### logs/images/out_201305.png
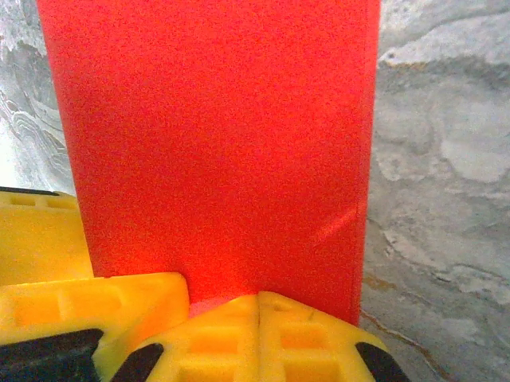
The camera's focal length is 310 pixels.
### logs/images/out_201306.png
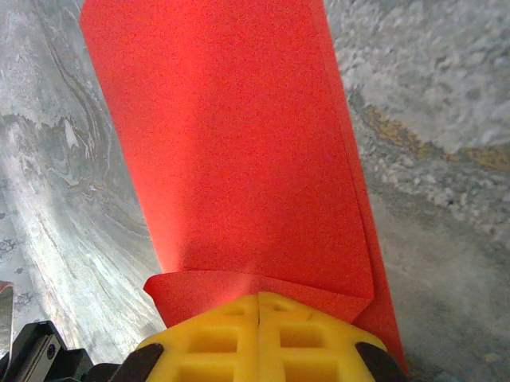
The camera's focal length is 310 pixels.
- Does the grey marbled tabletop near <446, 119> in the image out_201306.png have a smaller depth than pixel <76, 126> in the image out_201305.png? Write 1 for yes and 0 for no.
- 1
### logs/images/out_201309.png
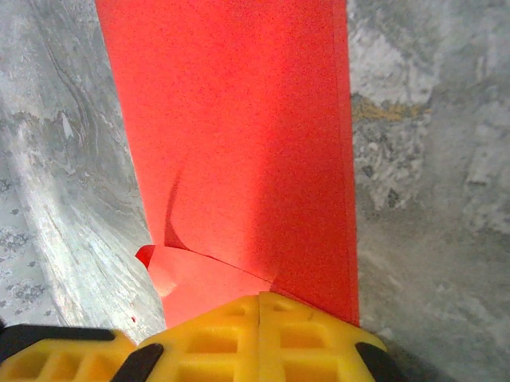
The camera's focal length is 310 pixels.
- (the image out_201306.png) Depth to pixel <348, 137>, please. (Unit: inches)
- Around 2.4 in.
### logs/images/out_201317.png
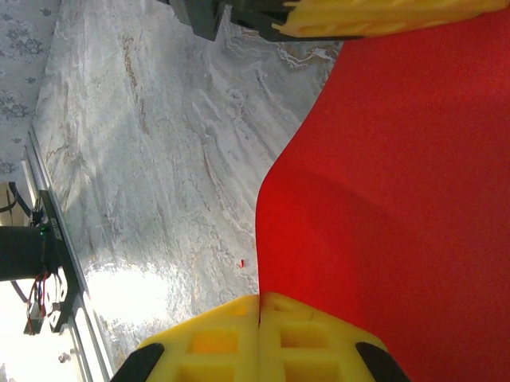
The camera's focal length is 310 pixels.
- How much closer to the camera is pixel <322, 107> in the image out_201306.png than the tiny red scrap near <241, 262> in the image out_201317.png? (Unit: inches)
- 3.6 in.
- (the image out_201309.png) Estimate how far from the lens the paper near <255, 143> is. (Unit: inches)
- Around 3.1 in.
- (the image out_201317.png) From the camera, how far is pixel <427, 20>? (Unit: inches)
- Around 3.6 in.
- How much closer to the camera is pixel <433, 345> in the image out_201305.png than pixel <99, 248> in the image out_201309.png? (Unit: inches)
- 6.5 in.
